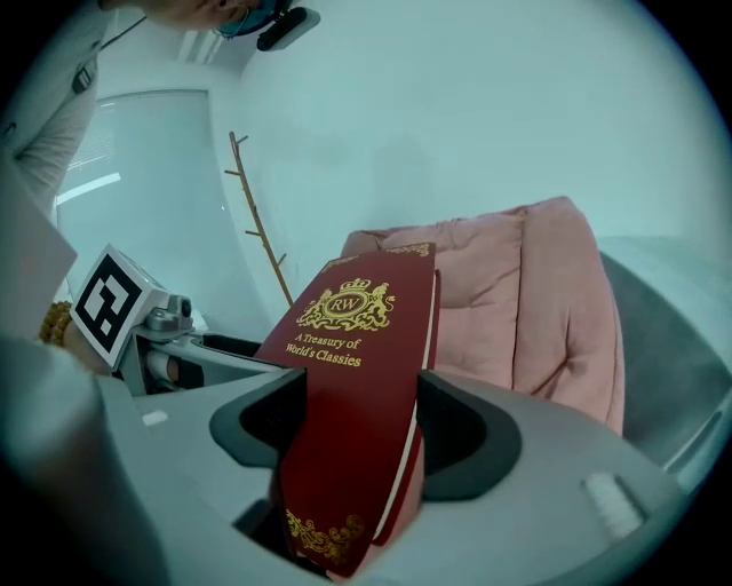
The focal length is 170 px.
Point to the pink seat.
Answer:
(538, 287)

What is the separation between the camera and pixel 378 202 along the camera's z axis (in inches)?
27.64

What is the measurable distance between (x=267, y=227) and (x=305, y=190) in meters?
0.555

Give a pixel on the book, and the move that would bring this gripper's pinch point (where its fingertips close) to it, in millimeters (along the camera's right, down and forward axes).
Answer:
[356,379], offset (2, -2, -13)

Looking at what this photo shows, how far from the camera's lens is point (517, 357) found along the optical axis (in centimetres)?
27.0

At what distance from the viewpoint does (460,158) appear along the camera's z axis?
0.462 metres

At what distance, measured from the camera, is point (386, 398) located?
0.266 feet

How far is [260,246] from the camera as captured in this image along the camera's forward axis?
46.58 inches

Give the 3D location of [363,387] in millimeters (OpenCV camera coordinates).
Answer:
(-1, 53, 89)

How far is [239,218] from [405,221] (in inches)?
45.74

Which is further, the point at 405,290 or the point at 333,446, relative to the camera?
the point at 405,290

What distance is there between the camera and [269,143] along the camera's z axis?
87.4 centimetres

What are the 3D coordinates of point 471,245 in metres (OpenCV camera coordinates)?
(0.247, -0.107, 0.357)

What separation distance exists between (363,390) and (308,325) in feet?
0.207

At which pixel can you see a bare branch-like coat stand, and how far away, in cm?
[257,219], 93.3 cm

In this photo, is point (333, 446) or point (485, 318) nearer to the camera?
point (333, 446)

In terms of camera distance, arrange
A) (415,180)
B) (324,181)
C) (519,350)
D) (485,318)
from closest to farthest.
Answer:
1. (519,350)
2. (485,318)
3. (415,180)
4. (324,181)

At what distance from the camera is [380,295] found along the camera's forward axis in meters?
0.124

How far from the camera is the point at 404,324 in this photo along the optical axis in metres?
0.105

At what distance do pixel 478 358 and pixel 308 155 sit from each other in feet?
3.773
